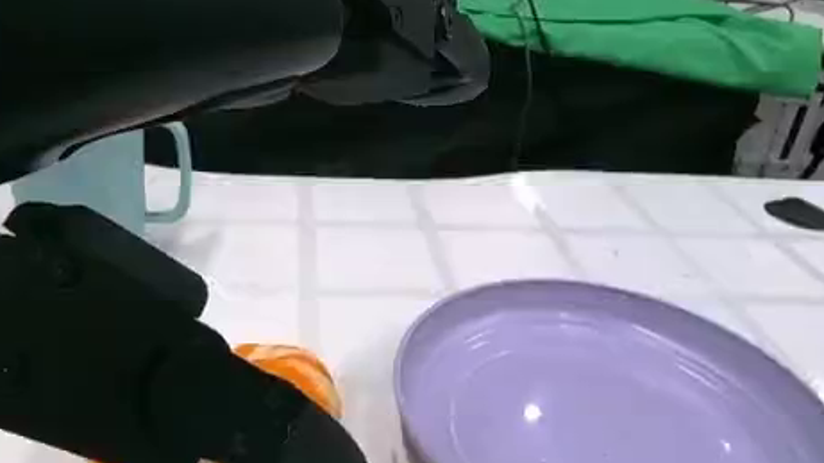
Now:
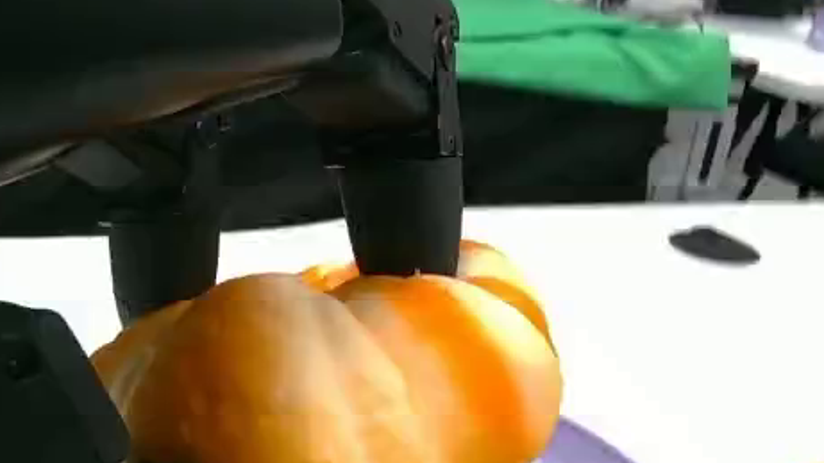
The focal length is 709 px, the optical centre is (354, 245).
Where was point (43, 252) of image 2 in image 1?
[271, 189]
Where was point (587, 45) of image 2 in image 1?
[692, 31]
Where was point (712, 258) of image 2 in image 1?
[800, 225]
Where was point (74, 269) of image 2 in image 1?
[300, 203]
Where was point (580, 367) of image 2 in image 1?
[703, 296]
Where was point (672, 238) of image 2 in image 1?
[767, 206]
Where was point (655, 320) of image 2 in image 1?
[756, 268]
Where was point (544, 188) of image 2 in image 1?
[643, 157]
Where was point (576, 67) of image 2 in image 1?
[683, 52]
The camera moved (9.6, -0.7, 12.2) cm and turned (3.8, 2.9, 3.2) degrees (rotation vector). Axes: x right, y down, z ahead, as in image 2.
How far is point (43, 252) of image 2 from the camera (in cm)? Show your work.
Same point in image 1: (271, 189)
Lens distortion: small
Corrected for the turn = (271, 189) rotated by (-3.8, -2.9, -3.2) degrees = (233, 242)
Shift in x = 233 - 43 = 190 px
Pixels from centre = 233 - 354 = -121 px
Depth = (focal length * move right - pixels from centre * move ahead) / shift = (709 * 9.6 - (-121) * 12.2) / 190 = (6806.4 - (-1476.2)) / 190 = 8282.6 / 190 = 43.6 cm
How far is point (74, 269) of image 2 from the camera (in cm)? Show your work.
Same point in image 1: (300, 203)
Lens distortion: small
Corrected for the turn = (300, 203) rotated by (-3.8, -2.9, -3.2) degrees = (263, 254)
Shift in x = 263 - 74 = 189 px
Pixels from centre = 263 - 354 = -91 px
Depth = (focal length * move right - pixels from centre * move ahead) / shift = (709 * 9.6 - (-91) * 12.2) / 189 = (6806.4 - (-1110.2)) / 189 = 7916.6 / 189 = 41.9 cm
